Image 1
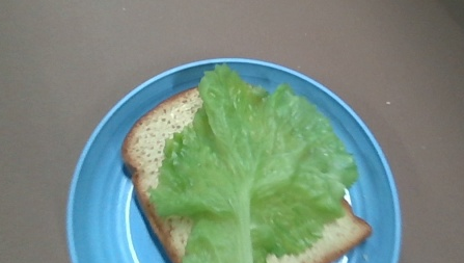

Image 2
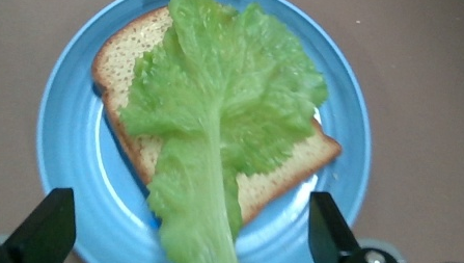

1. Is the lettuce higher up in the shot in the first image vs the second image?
no
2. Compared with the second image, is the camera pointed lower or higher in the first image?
higher
